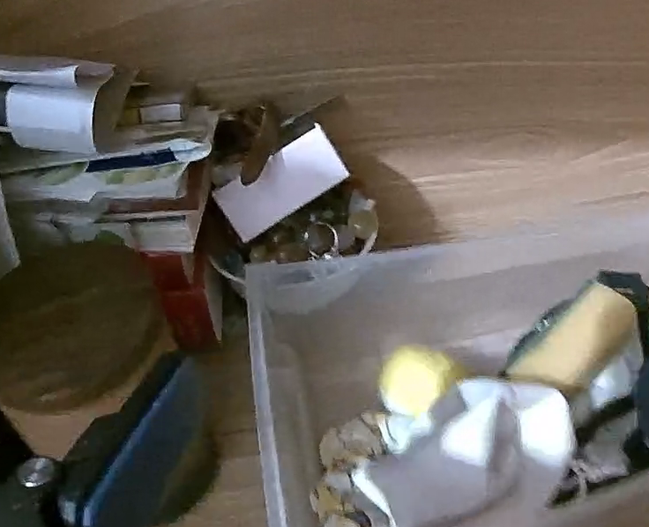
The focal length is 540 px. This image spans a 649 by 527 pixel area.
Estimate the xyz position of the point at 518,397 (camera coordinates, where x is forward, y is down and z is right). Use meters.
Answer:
(0.195, 0.053, 0.072)

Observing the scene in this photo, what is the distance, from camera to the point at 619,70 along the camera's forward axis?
13.63 inches

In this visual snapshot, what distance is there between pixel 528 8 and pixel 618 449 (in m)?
0.278

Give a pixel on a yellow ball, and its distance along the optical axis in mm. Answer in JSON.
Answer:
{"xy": [416, 378], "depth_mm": 249}

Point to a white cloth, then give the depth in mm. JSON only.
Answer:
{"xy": [491, 449], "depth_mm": 173}

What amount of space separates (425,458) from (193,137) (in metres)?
0.173

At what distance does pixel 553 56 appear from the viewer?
1.104ft

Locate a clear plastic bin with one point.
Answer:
[279, 431]

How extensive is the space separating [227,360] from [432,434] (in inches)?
6.52

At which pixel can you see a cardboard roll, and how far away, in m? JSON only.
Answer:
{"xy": [68, 325], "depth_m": 0.191}

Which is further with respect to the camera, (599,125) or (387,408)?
(599,125)

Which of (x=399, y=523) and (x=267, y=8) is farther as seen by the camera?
(x=267, y=8)

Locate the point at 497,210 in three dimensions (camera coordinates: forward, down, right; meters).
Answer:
(0.412, -0.042, 0.137)

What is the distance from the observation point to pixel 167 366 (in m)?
0.110

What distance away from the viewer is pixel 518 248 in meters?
0.280

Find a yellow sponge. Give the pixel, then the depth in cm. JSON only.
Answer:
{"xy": [584, 338], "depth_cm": 22.3}

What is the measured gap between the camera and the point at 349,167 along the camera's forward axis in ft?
1.229

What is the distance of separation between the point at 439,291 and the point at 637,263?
13.5 cm

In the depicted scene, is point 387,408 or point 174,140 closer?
point 174,140

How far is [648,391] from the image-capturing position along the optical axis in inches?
3.76

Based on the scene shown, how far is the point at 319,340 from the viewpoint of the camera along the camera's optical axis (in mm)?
306

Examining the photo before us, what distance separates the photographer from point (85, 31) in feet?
0.957
